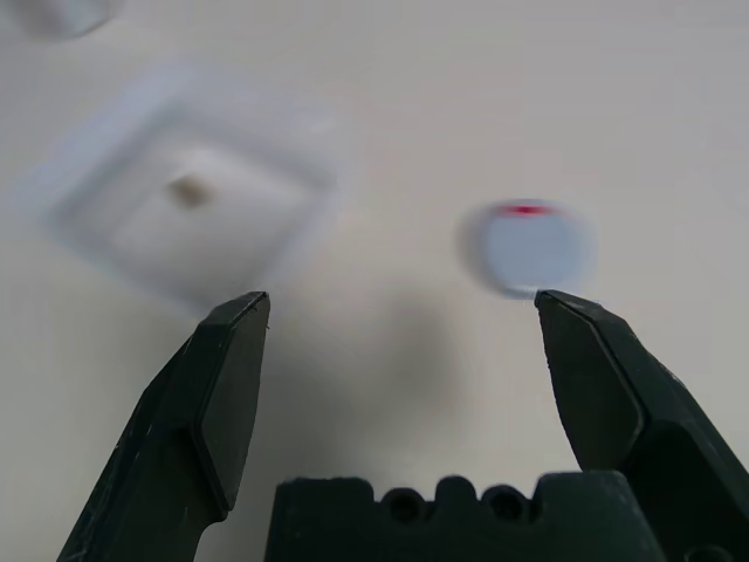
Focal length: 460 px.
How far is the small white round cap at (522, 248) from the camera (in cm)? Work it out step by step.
Physical span ~ 4.7 cm
Edges: (485, 254), (586, 240)
Apparent span = sqrt((586 - 485)**2 + (254 - 240)**2) = 102 px
Distance = focal length * physical span / apparent span = 460 * 4.7 / 102 = 21.2 cm
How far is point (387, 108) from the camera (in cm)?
25.8
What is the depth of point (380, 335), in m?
0.193
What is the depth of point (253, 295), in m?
0.122
